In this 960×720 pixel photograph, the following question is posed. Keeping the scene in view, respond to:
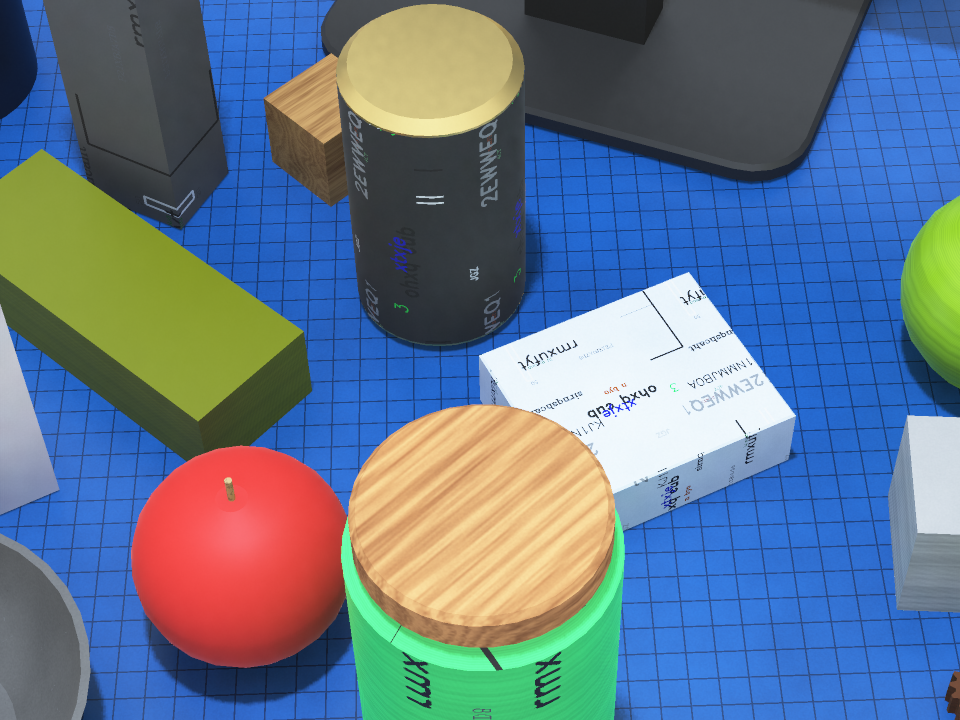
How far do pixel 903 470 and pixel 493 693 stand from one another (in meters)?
0.210

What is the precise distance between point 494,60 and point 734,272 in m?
0.154

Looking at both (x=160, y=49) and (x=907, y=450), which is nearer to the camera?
(x=907, y=450)

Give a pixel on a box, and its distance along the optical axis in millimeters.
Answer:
(650, 396), 730 millimeters

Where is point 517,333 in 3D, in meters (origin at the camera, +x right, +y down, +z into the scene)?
(0.015, -0.010, 0.786)

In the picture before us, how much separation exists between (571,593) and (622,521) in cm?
18.4

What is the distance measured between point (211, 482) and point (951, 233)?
277 millimetres

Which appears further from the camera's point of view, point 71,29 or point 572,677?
point 71,29

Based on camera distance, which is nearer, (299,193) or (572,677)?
(572,677)

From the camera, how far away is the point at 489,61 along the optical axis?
0.704 meters

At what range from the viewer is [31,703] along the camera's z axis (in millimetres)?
679

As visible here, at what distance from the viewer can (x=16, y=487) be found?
2.396 feet

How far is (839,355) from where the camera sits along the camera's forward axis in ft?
2.546

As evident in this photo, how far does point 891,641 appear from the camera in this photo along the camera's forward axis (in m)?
0.698

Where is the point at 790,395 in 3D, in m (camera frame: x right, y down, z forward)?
(0.117, 0.013, 0.764)

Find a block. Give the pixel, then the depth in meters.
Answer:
[141,315], 0.748 meters

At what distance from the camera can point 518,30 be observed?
878 millimetres

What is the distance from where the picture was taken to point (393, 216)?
72.5 centimetres

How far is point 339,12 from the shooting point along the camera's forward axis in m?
0.888
